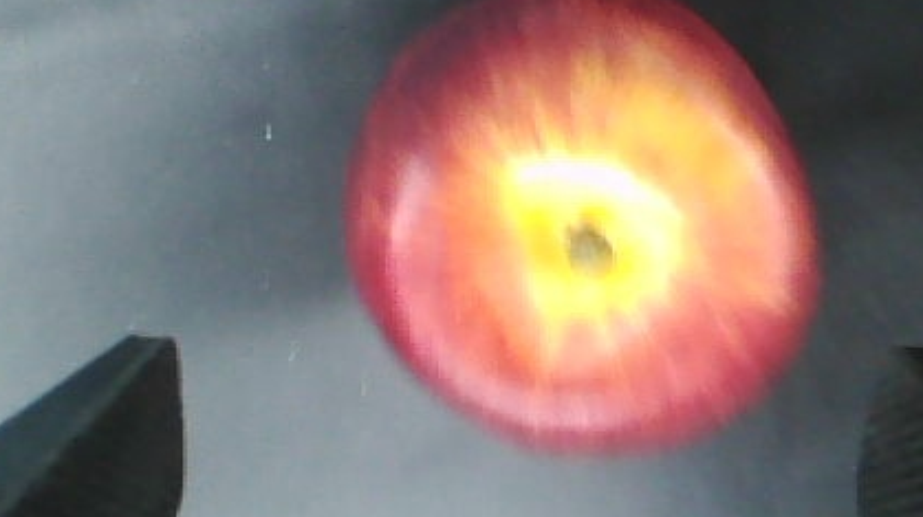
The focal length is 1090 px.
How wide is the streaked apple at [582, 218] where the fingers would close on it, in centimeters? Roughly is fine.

7 centimeters

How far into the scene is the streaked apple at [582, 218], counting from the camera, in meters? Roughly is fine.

0.16 meters

